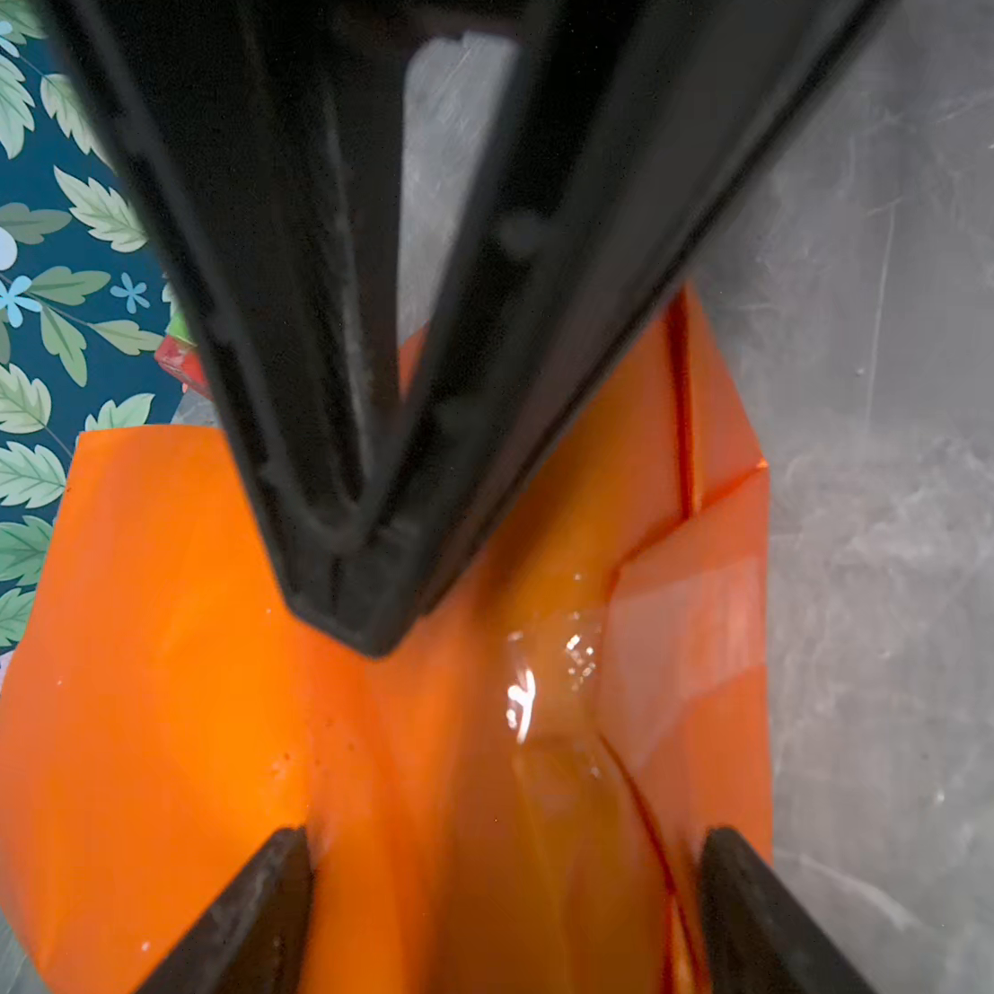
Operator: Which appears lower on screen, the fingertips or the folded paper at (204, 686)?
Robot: the fingertips
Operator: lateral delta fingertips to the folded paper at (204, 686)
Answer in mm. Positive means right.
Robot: -62
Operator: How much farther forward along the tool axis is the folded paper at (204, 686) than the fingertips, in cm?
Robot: 3.7
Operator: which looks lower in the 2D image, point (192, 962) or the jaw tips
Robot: point (192, 962)
